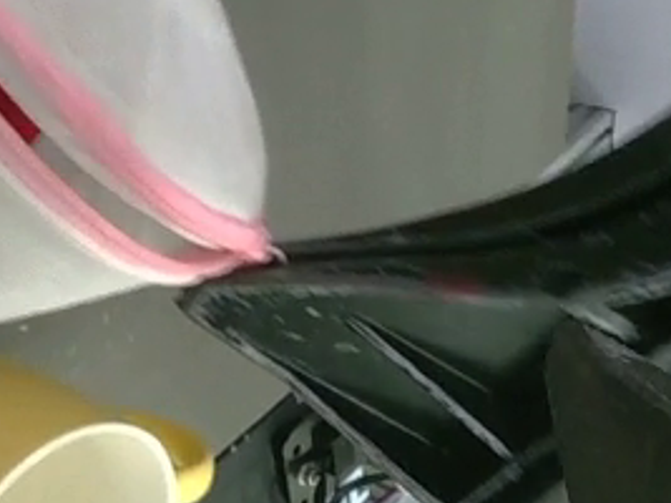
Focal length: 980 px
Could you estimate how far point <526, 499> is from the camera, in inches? Around 8.6 in.
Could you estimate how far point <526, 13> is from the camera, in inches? Around 24.4 in.
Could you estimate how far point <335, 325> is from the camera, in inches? Around 8.6 in.
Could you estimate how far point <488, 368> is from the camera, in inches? Around 8.7 in.
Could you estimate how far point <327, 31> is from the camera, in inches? Around 18.0 in.
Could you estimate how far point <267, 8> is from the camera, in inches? Around 16.5 in.
